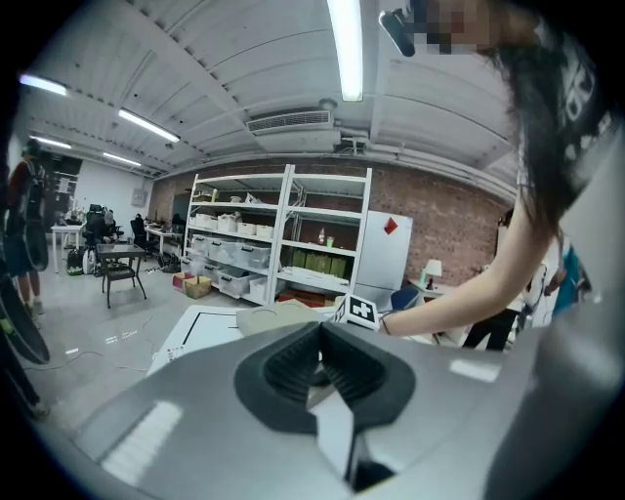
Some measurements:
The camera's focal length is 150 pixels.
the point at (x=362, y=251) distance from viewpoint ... 64 in
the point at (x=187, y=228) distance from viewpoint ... 88 in
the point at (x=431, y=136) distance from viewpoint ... 61 in
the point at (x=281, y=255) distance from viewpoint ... 93 in
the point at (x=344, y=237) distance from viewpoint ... 87 in
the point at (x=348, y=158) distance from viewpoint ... 87 in
